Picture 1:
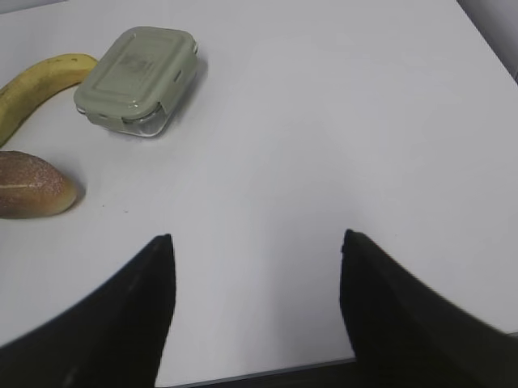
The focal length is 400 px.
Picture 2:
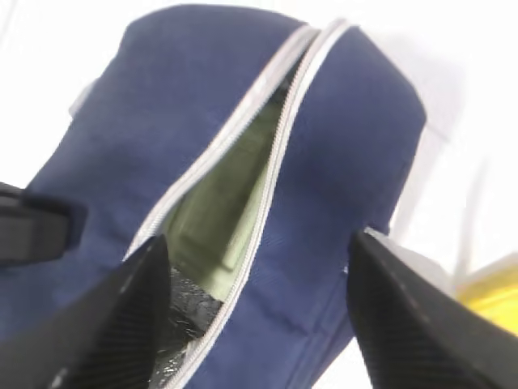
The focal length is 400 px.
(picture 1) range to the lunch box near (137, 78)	429 mm.
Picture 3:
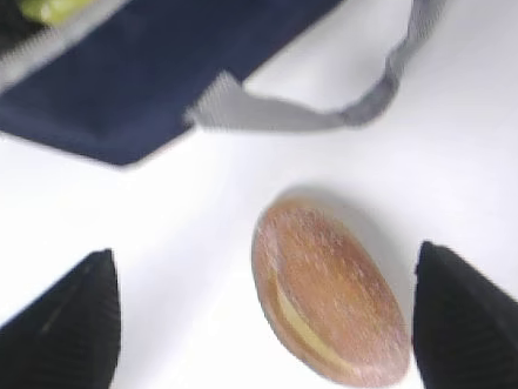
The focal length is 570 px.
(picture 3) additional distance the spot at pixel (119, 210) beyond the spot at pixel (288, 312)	67 mm.
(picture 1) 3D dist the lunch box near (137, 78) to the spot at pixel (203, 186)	139 mm.
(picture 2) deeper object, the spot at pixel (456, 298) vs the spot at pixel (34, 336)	The spot at pixel (456, 298).
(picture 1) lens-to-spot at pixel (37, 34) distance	608 mm.
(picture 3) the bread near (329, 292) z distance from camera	292 mm.
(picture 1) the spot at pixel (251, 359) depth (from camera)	314 mm.
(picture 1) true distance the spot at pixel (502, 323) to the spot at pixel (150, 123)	367 mm.
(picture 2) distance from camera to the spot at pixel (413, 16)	297 mm.
